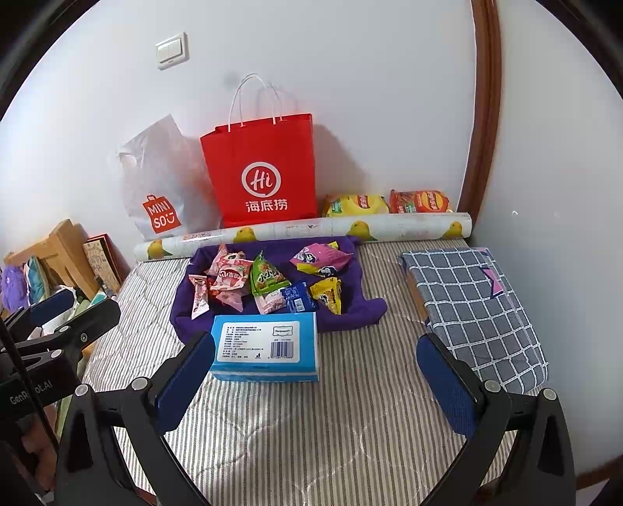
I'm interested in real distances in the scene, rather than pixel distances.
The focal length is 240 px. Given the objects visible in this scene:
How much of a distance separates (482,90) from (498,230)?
0.398 m

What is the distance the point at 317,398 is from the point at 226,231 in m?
0.391

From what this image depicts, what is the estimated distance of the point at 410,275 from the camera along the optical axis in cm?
44.3

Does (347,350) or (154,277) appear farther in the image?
(154,277)

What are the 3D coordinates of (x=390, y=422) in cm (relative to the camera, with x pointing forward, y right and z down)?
(26.4, 10.1, 21.6)

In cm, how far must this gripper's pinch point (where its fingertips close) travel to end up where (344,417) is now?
22.8

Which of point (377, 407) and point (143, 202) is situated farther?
point (143, 202)

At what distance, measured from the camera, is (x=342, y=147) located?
550mm

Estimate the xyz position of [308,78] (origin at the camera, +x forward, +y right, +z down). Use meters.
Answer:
(0.427, -0.019, -0.427)

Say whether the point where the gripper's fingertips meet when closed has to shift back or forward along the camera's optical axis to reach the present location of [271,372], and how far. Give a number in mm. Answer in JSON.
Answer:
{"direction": "forward", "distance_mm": 160}

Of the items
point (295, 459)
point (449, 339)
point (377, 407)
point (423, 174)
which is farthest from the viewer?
point (423, 174)

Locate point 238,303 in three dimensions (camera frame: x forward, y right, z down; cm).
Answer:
(41.4, -14.1, 6.9)

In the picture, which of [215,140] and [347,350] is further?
[215,140]

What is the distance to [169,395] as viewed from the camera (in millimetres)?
64

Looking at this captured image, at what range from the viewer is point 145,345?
0.357 metres

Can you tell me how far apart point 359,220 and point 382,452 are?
1.432 ft

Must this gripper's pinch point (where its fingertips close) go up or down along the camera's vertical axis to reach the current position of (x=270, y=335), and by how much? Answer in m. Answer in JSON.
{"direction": "down", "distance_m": 0.060}

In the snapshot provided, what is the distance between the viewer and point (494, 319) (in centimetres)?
33.8

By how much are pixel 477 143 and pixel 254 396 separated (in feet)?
2.579

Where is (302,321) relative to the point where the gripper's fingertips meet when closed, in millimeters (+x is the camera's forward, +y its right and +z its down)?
(201, -20, 43)

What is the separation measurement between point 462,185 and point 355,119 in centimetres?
39.4

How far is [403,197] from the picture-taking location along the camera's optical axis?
1.935 feet

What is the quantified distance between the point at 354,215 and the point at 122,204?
738mm

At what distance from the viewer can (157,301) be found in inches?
17.31

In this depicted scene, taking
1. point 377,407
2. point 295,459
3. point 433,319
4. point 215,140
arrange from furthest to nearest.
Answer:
point 215,140, point 433,319, point 377,407, point 295,459

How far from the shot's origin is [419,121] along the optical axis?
498 millimetres

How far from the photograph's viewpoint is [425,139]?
53.0 cm
